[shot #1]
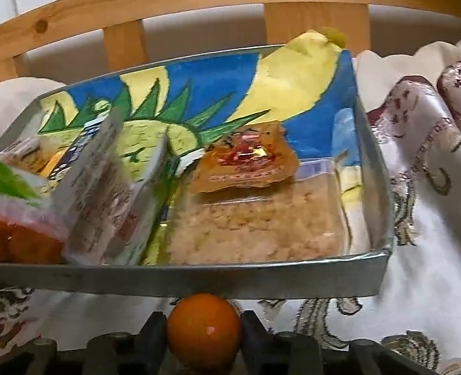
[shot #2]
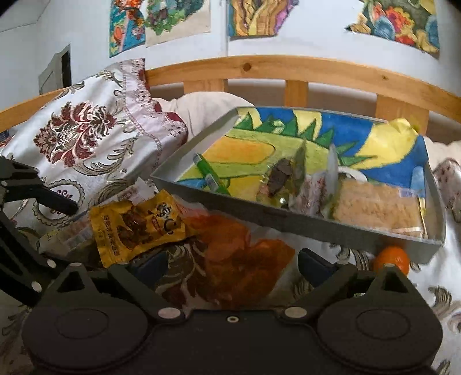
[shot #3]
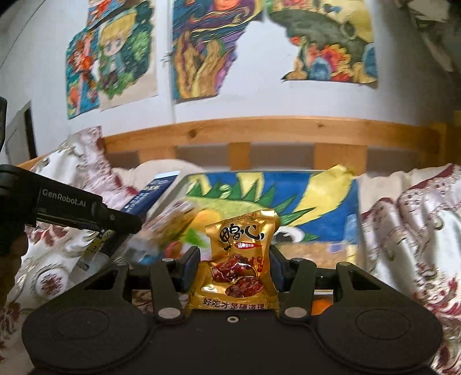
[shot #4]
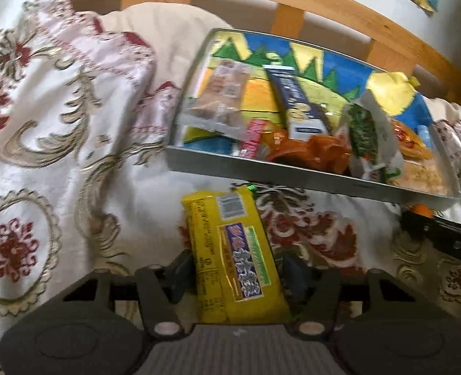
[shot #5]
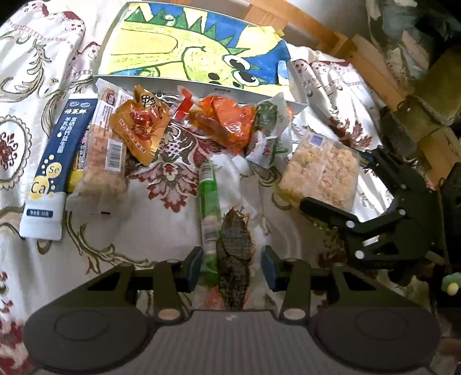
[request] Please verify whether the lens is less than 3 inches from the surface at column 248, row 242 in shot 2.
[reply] No.
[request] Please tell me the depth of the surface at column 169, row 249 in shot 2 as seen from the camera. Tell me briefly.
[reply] That's 8 inches.
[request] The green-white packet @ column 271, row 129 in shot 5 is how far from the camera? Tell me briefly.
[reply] Roughly 10 inches from the viewpoint.
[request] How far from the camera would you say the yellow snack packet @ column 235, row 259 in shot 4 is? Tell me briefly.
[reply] 6 inches, roughly.
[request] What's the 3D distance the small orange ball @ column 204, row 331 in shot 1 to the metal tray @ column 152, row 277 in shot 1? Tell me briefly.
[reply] Roughly 2 inches.
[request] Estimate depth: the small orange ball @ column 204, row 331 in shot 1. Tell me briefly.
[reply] About 5 inches from the camera.
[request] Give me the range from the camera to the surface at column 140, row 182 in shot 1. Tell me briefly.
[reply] Its depth is about 8 inches.
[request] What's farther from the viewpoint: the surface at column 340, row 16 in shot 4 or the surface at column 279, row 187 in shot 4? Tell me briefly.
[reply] The surface at column 340, row 16 in shot 4.
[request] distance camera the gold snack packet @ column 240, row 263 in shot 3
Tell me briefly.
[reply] It's 5 inches away.
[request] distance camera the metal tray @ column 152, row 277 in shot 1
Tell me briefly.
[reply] It's about 6 inches away.
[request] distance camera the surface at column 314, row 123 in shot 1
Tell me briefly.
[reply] About 11 inches.
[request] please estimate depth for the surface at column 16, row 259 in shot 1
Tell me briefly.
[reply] 7 inches or so.
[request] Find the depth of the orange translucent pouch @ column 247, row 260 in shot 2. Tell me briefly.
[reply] Depth: 5 inches.
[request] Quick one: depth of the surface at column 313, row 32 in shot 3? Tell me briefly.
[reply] Looks like 14 inches.
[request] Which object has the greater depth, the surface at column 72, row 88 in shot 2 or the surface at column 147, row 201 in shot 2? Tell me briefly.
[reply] The surface at column 72, row 88 in shot 2 is the farther one.
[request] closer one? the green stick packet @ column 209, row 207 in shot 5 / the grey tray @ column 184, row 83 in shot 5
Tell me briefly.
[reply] That's the green stick packet.
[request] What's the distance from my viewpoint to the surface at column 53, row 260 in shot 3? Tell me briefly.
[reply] That's 10 inches.
